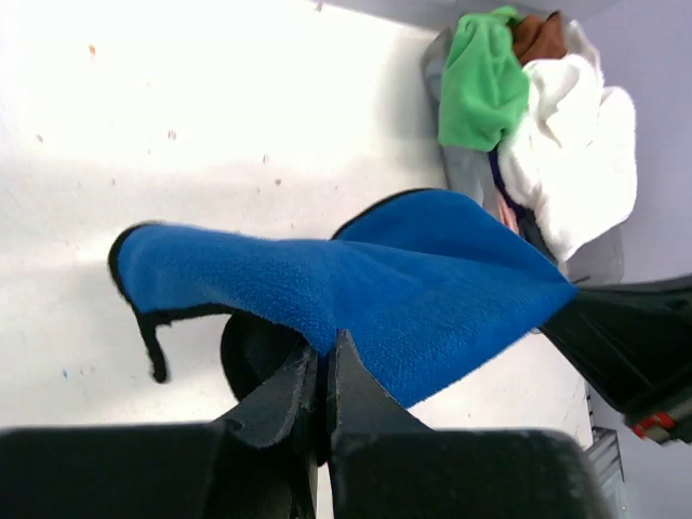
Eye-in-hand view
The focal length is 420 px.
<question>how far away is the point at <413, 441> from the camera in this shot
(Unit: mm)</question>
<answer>34 millimetres.</answer>
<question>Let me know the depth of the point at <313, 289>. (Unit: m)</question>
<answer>Roughly 0.147 metres.</answer>
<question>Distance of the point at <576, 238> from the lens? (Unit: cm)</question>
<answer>The depth is 55.9 centimetres.</answer>
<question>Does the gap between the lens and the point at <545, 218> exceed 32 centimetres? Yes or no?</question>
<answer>Yes</answer>
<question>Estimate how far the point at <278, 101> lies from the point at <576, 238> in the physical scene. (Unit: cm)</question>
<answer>Roughly 41.8 centimetres in a straight line.</answer>
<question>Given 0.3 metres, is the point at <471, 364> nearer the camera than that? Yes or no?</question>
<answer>Yes</answer>
